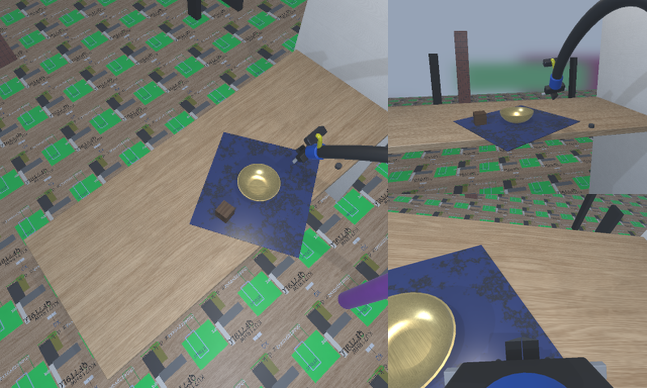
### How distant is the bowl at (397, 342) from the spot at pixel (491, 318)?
15.1 cm

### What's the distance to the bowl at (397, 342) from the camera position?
21.5 cm

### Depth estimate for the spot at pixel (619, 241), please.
48.3 cm

